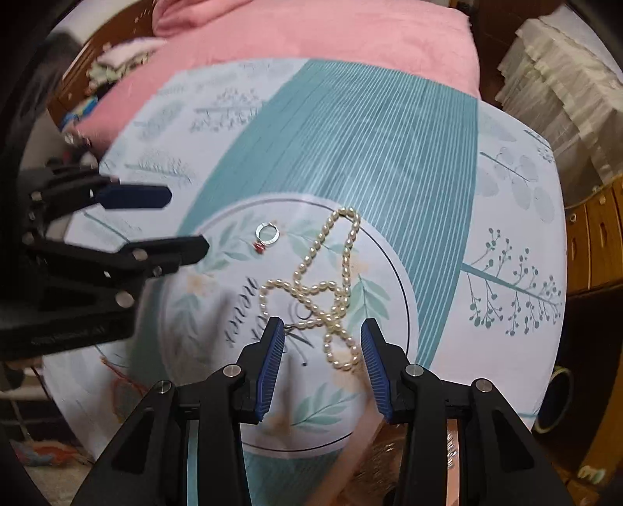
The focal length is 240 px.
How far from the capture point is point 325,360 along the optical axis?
6.00 inches

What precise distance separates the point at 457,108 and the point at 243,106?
25.1 centimetres

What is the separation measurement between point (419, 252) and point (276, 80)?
26.8 centimetres

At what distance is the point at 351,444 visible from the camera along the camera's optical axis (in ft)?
0.406

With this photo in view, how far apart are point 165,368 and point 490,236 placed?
11.64 inches

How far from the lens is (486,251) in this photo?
15.9 centimetres

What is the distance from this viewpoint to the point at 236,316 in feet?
0.540

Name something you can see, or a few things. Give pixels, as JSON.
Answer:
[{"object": "ring", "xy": [266, 234]}, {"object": "pearl necklace", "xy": [324, 296]}]

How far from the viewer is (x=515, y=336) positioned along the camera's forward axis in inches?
5.53

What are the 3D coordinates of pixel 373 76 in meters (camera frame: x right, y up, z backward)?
(0.063, 0.235, -0.220)

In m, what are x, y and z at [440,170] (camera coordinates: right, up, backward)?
(0.104, 0.085, -0.179)

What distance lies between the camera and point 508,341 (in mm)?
141

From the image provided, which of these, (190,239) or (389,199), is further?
(389,199)

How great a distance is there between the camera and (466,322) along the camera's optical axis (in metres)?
0.149

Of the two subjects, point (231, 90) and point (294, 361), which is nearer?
point (294, 361)

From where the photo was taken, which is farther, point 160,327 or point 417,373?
point 160,327

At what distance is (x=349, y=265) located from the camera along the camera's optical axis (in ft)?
0.546

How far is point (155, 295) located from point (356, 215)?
0.185 metres
